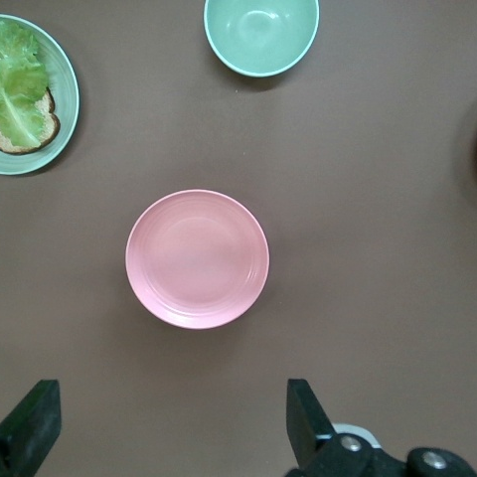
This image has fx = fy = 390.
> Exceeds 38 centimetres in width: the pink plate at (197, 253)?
no
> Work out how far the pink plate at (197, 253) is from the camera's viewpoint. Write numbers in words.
fifty-five centimetres
